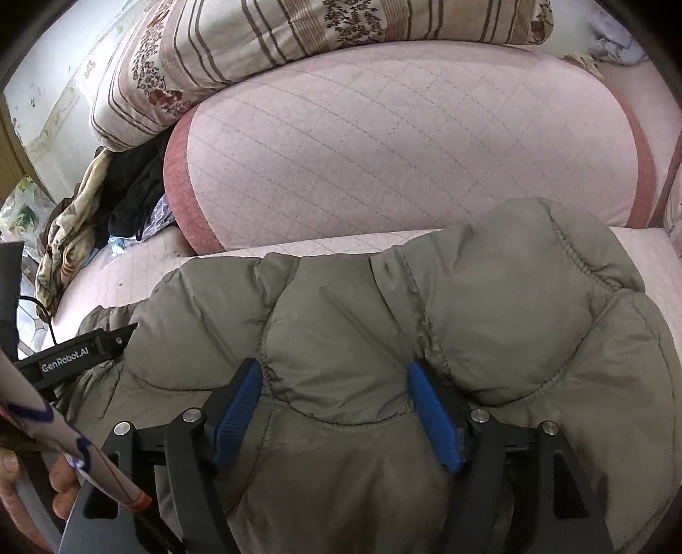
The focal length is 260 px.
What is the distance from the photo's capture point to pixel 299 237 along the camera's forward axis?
31.4 centimetres

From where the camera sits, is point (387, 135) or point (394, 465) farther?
point (387, 135)

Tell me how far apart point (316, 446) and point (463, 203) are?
26.7 centimetres

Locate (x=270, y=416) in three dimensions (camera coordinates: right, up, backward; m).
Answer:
(-0.030, -0.055, -0.107)

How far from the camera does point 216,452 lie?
0.062 metres

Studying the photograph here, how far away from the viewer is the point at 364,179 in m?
0.254

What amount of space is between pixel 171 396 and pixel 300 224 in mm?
238

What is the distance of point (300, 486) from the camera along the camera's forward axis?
0.261ft

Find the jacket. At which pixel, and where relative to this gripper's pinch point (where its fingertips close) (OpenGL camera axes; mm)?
(489, 298), offset (64, 35, 31)

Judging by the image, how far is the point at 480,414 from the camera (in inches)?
2.78

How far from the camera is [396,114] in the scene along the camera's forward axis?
21.1 centimetres

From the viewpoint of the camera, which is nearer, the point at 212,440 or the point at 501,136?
the point at 212,440

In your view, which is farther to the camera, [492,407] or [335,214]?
[335,214]

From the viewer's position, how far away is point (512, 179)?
21.7 centimetres

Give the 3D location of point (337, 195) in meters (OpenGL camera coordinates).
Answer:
(0.000, 0.107, -0.271)

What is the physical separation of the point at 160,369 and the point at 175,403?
0.070ft

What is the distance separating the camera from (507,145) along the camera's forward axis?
197 mm
